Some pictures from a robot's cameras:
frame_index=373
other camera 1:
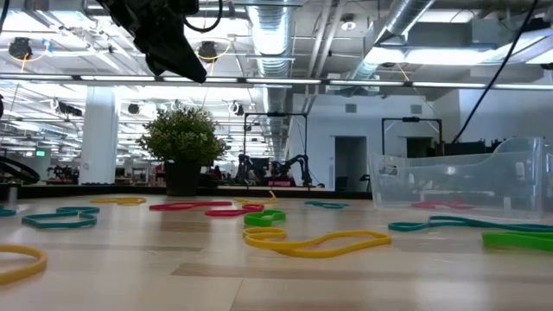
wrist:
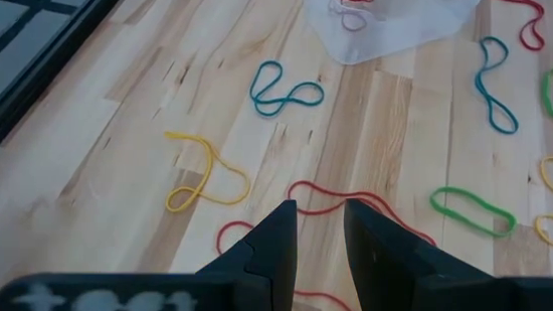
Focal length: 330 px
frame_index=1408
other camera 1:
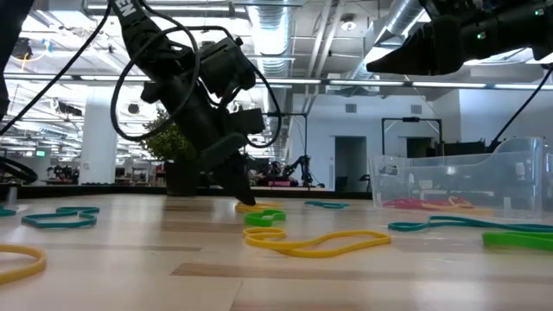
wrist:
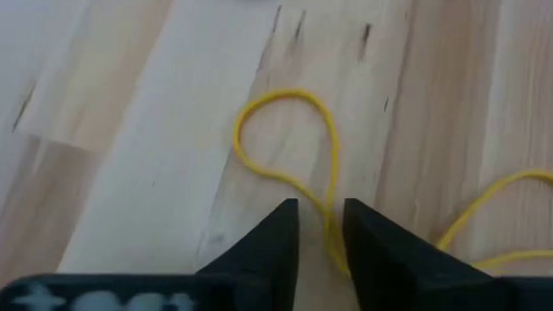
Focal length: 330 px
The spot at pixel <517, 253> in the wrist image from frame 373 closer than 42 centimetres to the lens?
yes
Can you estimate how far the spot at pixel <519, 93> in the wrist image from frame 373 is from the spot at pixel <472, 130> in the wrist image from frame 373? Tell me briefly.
Roughly 8.2 centimetres in a straight line.
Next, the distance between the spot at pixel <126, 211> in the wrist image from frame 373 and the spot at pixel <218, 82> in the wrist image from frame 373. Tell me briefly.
Somewhere around 16.7 centimetres.
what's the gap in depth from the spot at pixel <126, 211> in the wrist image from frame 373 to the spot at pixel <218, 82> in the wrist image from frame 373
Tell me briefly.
Looks like 6.9 centimetres.
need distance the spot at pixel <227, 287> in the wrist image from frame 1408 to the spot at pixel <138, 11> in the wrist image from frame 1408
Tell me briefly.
The distance is about 13.1 centimetres.
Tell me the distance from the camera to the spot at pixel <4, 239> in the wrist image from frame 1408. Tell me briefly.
Somewhere near 11.4 centimetres.
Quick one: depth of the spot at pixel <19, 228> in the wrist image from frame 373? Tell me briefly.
30.7 centimetres or so.
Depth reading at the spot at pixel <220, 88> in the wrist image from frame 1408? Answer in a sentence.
The camera is 12.2 centimetres from the spot at pixel <220, 88> in the wrist image from frame 1408.
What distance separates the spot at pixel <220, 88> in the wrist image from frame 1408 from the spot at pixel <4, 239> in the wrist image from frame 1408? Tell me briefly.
Just about 8.9 centimetres.
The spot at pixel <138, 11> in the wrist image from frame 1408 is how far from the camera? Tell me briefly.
It's roughly 13.3 centimetres from the lens.
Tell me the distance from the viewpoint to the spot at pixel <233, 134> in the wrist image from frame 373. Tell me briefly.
Somewhere near 34.2 centimetres.
